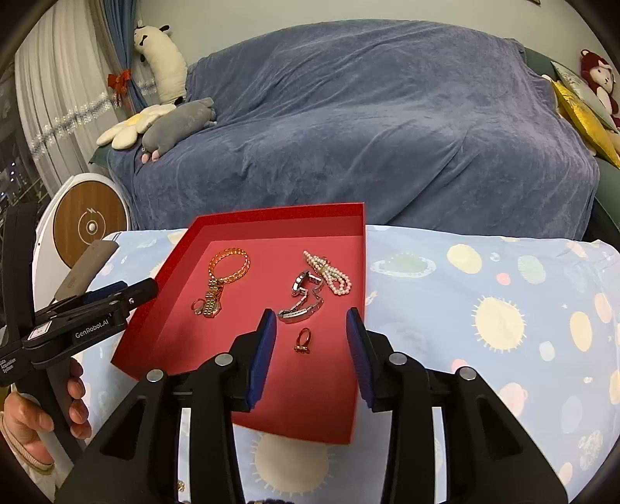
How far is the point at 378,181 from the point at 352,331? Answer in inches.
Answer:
24.3in
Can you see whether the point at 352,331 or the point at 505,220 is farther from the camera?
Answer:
the point at 505,220
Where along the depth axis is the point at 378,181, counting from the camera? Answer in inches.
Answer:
25.5in
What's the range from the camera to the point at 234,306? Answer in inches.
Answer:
10.1in
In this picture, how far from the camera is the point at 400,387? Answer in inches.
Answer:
2.5in
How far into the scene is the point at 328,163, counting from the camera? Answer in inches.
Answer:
26.4in
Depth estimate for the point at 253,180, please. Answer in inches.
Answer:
30.0in
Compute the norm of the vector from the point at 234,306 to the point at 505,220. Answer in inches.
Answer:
30.7in
